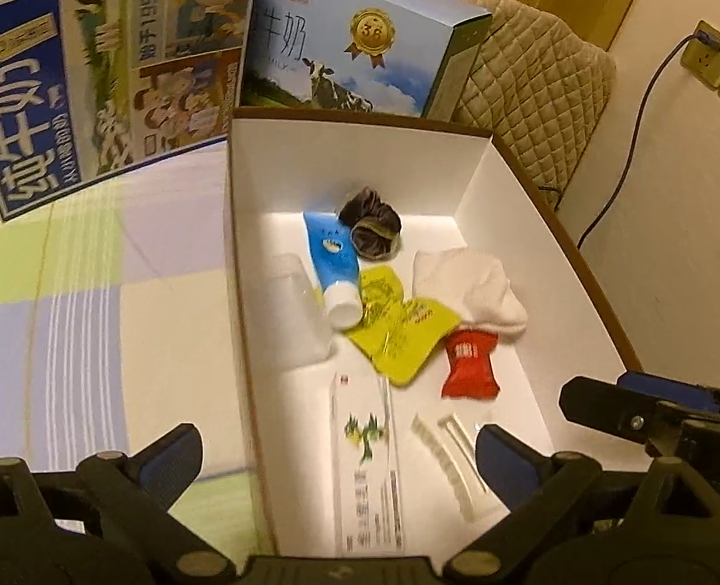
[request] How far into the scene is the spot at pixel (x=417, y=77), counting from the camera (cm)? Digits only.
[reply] 40.1
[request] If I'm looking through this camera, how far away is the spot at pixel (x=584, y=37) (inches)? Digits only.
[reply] 25.5
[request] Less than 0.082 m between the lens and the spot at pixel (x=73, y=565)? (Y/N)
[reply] Y
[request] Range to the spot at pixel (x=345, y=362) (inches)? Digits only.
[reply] 14.2
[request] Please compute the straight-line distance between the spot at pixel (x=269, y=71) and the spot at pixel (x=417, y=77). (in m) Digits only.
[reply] 0.175
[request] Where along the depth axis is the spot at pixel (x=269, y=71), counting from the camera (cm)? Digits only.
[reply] 47.3
